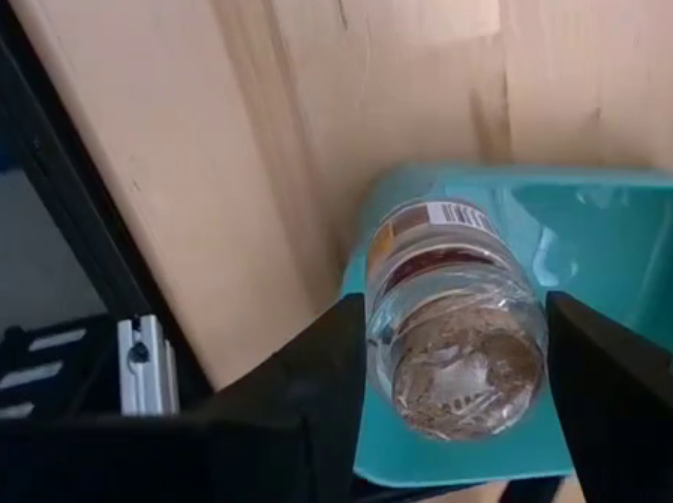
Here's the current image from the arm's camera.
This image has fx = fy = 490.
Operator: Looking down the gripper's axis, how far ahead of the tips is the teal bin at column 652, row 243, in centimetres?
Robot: 16.6 centimetres.
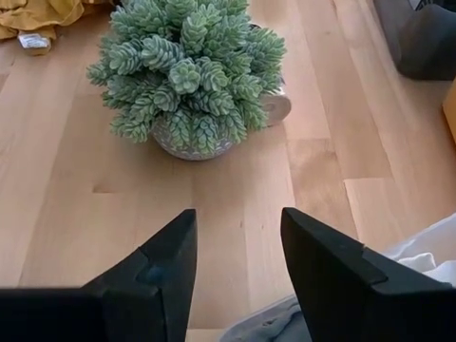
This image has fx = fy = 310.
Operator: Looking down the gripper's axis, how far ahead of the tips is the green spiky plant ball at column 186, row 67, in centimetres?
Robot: 10.6 centimetres.
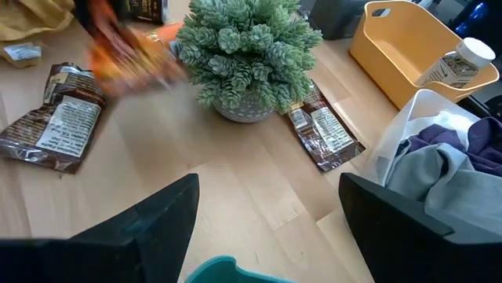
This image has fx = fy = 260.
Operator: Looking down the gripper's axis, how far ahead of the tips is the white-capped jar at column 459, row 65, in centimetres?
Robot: 27.1 centimetres.
